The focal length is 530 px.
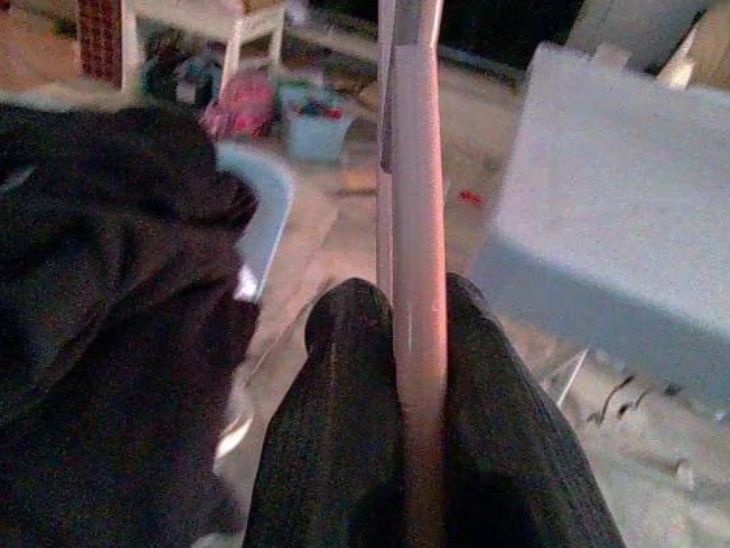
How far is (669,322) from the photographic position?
0.817 ft

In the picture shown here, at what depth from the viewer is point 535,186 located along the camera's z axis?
1.122 feet

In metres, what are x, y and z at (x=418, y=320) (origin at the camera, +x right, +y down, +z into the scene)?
(0.007, 0.006, 0.069)

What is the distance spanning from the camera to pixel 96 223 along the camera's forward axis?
0.254 metres

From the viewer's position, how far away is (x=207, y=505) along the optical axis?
0.276 m

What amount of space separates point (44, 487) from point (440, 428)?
230 millimetres

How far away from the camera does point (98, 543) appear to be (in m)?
0.234

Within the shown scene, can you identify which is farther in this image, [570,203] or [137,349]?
[570,203]

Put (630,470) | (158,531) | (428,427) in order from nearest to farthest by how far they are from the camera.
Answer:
(428,427) < (158,531) < (630,470)

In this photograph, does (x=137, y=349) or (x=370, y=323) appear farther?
(x=137, y=349)

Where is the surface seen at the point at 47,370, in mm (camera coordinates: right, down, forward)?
(-136, 41, 222)

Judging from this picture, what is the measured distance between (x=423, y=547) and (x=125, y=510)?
229 mm

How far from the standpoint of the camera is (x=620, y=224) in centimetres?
31.4

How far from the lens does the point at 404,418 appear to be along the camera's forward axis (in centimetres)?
6.6

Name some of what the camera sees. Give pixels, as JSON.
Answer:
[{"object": "pink hanger", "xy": [413, 255]}]

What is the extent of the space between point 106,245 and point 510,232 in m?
0.206

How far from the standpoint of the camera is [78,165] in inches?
13.37

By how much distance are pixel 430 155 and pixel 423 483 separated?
4.7 centimetres
